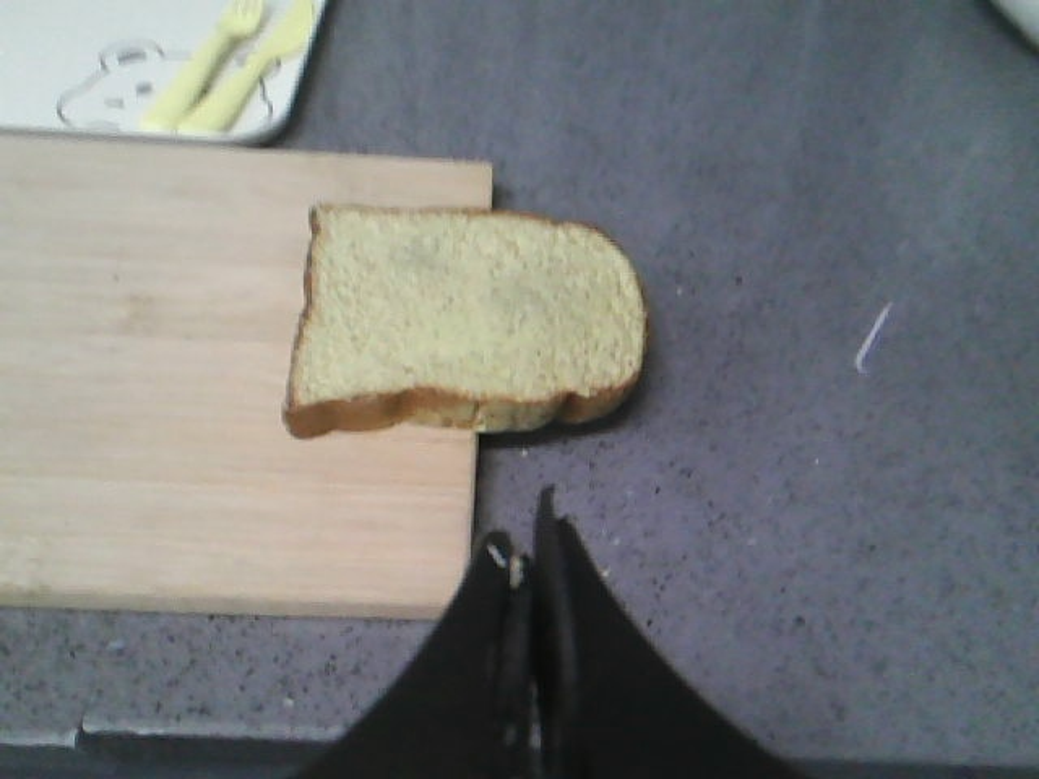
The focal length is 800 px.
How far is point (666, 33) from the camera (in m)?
0.54
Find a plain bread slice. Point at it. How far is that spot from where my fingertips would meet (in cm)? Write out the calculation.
Where the fingertips would meet: pixel (535, 590), depth ≈ 11.7 cm
Plain bread slice: pixel (461, 322), depth ≈ 31.9 cm
Forward = object depth - fingertip depth = 31.9 - 11.7 = 20.2 cm
Right of the fingertips ≈ -2.4 cm
Down from the fingertips ≈ -5.1 cm
Straight-line distance = √(forward² + right² + down²) = √(20.2² + (-2.4)² + (-5.1)²) = 21.0 cm
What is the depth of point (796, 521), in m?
0.31
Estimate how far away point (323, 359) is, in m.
0.30
